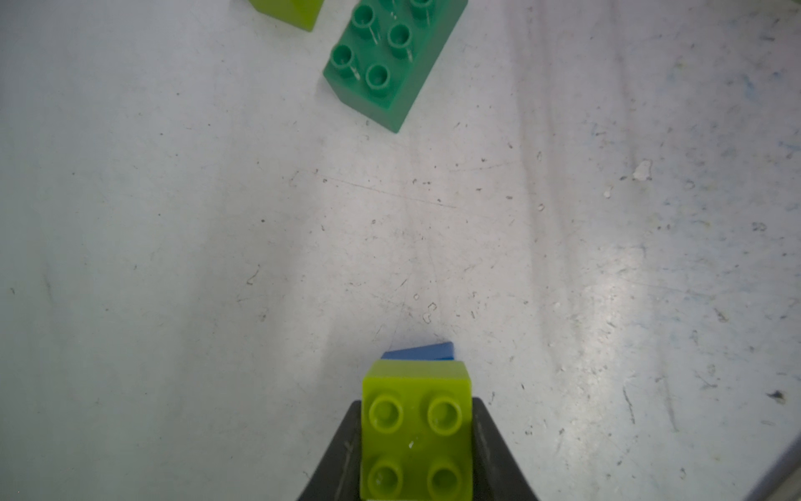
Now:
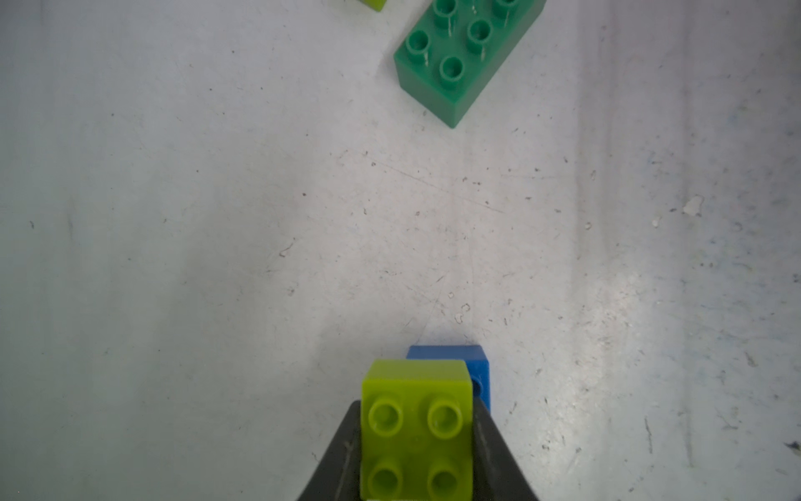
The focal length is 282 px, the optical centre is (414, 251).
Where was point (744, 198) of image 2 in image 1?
[693, 154]
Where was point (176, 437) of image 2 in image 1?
[173, 474]
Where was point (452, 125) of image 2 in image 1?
[395, 130]
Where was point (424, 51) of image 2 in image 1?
[350, 64]
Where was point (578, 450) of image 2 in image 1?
[562, 431]
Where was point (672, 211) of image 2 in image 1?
[622, 179]
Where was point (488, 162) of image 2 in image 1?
[435, 161]
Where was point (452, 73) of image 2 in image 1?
[380, 80]
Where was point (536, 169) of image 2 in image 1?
[482, 160]
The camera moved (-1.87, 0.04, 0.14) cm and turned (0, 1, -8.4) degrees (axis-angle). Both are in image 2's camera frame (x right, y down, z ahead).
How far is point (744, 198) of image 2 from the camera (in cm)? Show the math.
In image 1: (693, 154)
Lens distortion: small
Without the rotation = (693, 154) rotated by (0, -1, 8.4) degrees = (694, 196)
Parallax in x = 694 - 744 = -50 px
Pixels from centre = 694 - 414 = 280 px
Depth = (focal length · move right - pixels from centre · move ahead) / parallax = (282 · (-1.87) - 280 · 0.14) / (-50) = (-527.34 - 39.2) / (-50) = -566.54 / (-50) = 11.3 cm
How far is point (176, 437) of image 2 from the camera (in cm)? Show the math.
In image 1: (173, 474)
Lens distortion: small, but non-square pixels can throw off triangulation
Estimated depth ≈ 12.1 cm
